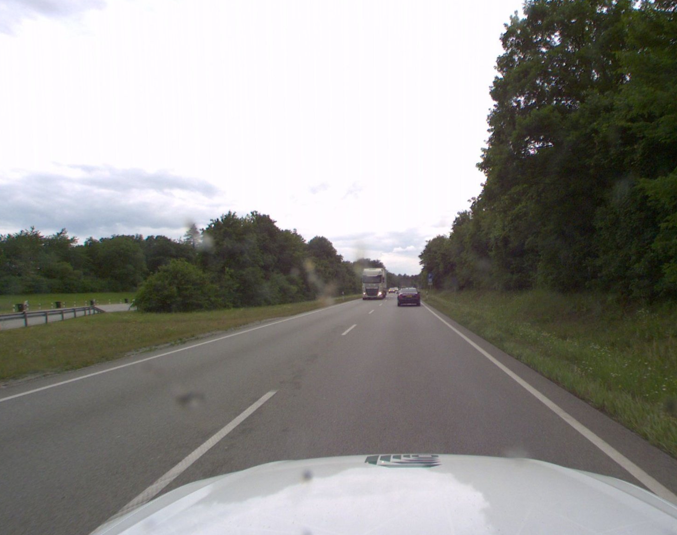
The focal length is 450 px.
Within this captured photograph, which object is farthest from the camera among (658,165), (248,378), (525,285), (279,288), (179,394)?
(279,288)

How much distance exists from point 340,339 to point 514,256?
62.8 feet

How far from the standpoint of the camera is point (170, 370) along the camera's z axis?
8.88 metres

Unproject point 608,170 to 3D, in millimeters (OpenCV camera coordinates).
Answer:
(8969, -3191, 14038)

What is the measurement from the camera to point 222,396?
6642 mm

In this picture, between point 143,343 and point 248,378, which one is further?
point 143,343

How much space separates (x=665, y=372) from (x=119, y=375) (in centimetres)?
917

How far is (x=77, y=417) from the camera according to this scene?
19.5ft

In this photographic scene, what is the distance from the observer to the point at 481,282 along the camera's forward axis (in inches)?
1646

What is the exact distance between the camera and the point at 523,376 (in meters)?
7.09

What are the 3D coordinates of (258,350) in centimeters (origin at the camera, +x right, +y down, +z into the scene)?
(-195, 207, 1158)

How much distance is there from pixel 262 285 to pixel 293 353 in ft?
154

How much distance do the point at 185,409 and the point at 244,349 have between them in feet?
19.5

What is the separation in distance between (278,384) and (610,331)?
886 centimetres

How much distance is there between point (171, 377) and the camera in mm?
8235

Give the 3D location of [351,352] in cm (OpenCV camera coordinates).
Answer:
(35, 199, 1056)

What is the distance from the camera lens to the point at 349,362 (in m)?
9.27

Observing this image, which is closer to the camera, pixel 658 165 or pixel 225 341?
pixel 658 165

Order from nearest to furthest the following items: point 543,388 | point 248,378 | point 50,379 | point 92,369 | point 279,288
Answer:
1. point 543,388
2. point 248,378
3. point 50,379
4. point 92,369
5. point 279,288

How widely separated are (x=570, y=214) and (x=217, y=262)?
42.5 meters

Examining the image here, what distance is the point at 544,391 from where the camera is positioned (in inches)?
235

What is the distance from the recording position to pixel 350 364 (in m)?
8.81

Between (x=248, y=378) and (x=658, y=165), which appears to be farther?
(x=658, y=165)
